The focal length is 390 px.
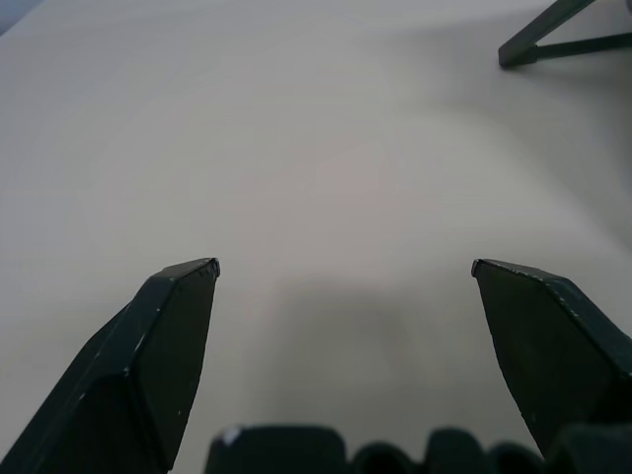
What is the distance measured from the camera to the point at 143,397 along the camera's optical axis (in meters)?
0.060

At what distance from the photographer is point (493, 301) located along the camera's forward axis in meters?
0.093

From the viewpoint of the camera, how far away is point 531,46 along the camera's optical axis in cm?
18.8

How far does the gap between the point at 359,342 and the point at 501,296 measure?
1.56 inches

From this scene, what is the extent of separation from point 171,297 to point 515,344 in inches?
2.80

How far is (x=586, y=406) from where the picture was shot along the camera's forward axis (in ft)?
0.206

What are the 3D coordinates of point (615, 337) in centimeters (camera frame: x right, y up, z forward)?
(4.9, -1.6, 6.3)

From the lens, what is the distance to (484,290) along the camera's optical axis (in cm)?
9.8

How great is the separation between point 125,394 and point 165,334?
12 mm

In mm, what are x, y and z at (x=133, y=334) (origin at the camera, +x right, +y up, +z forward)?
(-30, -16, 63)

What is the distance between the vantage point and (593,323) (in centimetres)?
6.5

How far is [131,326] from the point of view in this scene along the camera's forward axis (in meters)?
0.064

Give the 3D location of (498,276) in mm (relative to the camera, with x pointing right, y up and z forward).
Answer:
(42, -9, 91)

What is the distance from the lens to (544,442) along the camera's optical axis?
73mm

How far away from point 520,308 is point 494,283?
0.013m

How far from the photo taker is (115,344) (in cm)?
6.2

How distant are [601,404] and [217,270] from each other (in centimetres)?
8.6

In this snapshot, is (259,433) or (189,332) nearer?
(259,433)
